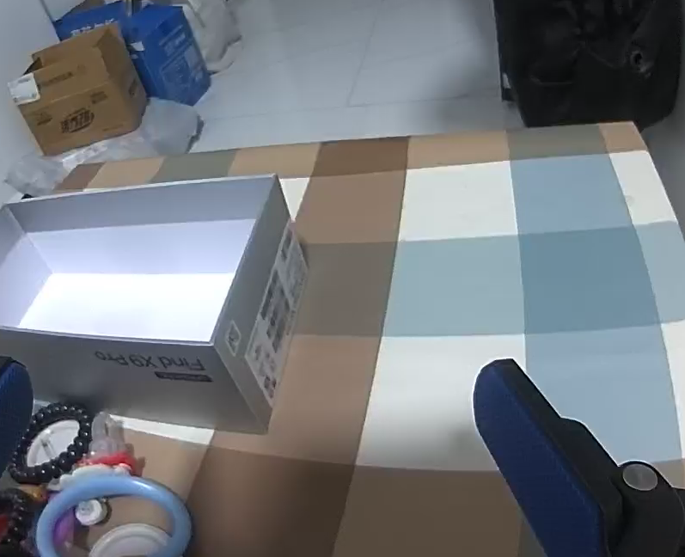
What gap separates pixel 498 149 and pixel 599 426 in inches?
7.30

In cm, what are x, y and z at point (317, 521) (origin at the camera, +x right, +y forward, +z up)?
(-0.6, 18.1, -9.0)

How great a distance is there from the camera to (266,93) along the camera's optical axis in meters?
1.361

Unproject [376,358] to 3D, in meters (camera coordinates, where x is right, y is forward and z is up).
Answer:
(0.015, 0.229, -0.035)

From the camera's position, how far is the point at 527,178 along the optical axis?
286mm

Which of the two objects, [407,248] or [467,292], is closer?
[467,292]

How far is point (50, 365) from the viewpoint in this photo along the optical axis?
0.674ft

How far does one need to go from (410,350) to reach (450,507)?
74 millimetres

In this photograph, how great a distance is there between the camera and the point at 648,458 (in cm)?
16.6

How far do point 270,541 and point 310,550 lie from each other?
1.5cm

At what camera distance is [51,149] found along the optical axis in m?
1.082

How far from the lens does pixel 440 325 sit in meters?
0.234

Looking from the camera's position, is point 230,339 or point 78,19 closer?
point 230,339

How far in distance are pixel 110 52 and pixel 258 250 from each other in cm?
104.4

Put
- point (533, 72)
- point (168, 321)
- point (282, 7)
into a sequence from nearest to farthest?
1. point (168, 321)
2. point (533, 72)
3. point (282, 7)

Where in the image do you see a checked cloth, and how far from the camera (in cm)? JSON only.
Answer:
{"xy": [457, 299], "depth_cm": 24.1}

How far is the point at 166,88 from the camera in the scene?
1265 mm

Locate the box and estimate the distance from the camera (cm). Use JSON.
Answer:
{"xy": [105, 359], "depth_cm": 18.9}

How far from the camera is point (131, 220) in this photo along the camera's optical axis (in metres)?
0.265
